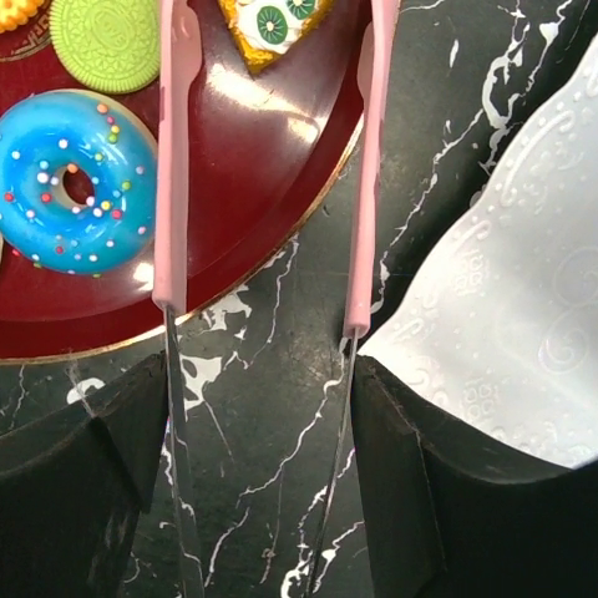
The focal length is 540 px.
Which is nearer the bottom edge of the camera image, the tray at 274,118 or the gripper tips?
the gripper tips

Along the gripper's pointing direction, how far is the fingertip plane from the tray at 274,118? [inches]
4.5 inches

